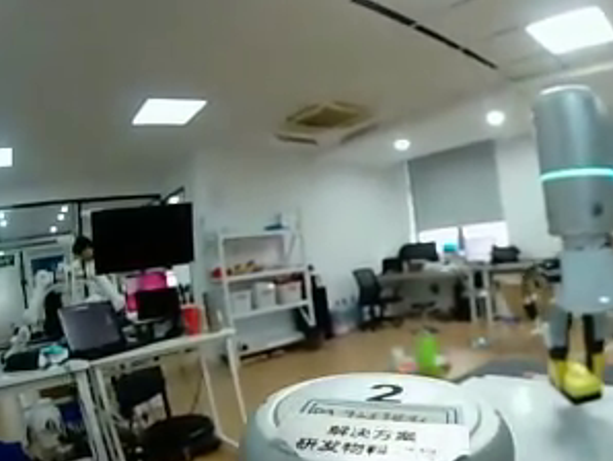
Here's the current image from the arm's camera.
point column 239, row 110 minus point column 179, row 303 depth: 1.9m
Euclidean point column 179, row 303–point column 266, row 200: 3.3m
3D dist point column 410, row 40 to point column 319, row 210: 3.1m
